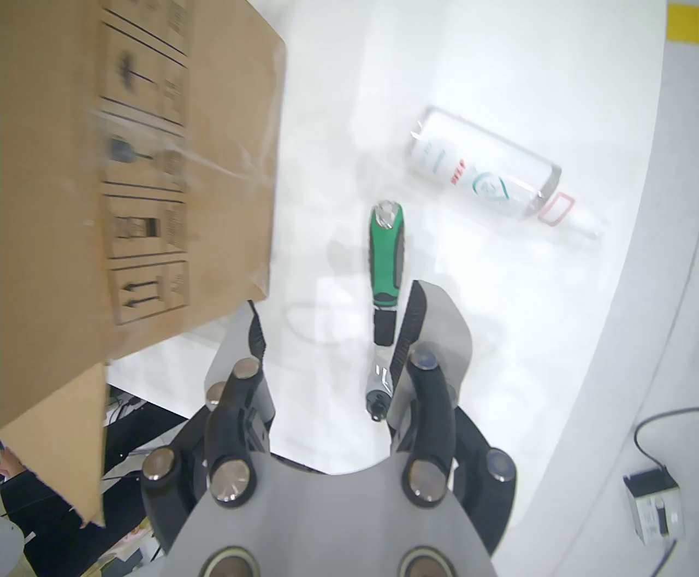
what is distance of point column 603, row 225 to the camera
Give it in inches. I'd estimate 6.0 in.
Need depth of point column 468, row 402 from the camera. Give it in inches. It's about 9.6 in away.
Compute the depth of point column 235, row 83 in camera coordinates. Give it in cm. Point column 235, row 83 sits about 17.4 cm away.
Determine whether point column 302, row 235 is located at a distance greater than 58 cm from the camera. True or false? false
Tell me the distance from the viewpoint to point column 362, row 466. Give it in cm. Roughly 31.0 cm.
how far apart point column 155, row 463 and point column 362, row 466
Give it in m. About 0.299 m, straight-line.
